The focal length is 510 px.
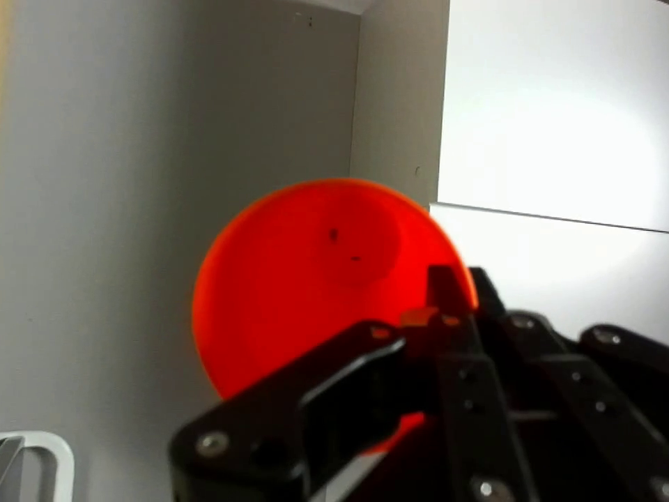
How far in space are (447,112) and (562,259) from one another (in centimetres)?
24.8

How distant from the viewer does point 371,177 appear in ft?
2.405

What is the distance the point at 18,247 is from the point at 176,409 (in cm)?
29.9

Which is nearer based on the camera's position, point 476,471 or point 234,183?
point 476,471

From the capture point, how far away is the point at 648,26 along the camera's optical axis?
70.4 cm

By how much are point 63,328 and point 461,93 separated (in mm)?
585

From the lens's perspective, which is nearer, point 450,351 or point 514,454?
point 514,454

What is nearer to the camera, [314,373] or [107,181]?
[314,373]

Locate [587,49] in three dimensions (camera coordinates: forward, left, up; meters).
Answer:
(0.661, -0.333, 0.265)

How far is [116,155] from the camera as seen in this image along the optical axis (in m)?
0.695

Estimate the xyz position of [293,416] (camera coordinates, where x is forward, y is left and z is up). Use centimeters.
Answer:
(9.3, 0.7, -3.0)

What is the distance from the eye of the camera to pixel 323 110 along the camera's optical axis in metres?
0.790

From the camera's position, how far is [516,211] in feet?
2.042

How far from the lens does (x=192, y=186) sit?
0.730 m

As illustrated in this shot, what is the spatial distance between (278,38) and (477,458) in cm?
77.4

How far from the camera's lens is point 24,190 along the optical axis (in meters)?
0.661

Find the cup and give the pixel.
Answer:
(280,293)

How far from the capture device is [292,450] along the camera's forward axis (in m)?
0.087
